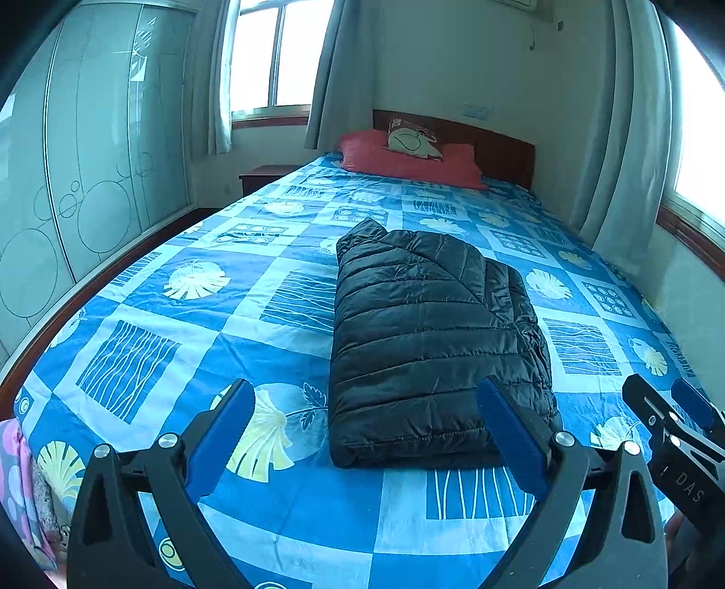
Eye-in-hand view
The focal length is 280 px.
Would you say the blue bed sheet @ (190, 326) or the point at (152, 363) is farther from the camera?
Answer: It's the blue bed sheet @ (190, 326).
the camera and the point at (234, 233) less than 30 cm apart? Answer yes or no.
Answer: no
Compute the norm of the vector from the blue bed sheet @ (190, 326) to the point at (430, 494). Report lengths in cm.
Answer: Best guess: 37.0 cm.
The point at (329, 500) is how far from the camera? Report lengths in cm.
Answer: I'd estimate 20.2 cm.
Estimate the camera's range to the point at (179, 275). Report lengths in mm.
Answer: Its depth is about 437 mm.
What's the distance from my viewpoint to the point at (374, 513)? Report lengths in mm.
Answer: 195 mm or so.
